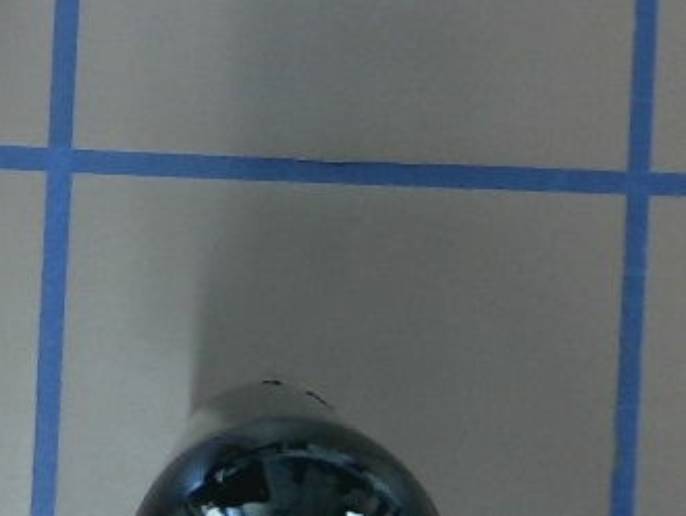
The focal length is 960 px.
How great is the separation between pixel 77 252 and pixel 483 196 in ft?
0.556

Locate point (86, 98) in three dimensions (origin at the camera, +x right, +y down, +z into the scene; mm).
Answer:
(-105, -66, 390)

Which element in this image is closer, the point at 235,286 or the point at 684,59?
the point at 235,286

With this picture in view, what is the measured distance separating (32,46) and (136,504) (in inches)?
7.59

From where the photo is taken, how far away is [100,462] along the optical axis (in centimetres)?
38.3

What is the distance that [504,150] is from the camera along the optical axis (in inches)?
16.26

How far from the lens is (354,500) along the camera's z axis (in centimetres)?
19.5

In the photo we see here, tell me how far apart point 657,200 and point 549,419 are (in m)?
0.102

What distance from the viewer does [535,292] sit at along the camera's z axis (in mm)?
412

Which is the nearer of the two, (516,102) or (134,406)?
(134,406)

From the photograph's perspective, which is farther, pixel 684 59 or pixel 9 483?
pixel 684 59

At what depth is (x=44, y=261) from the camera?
0.384 m

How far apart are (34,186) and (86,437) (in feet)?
0.346

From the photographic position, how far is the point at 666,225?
1.381ft

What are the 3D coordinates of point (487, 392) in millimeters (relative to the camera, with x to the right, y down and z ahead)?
(60, 56, 407)

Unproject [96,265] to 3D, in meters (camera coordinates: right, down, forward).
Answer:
(-0.101, 0.003, 0.387)

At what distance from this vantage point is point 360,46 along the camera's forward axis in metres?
0.407

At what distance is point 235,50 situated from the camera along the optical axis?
0.400m

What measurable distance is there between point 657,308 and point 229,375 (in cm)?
18.1

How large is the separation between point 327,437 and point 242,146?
0.212m

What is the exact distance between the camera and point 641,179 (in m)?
0.420
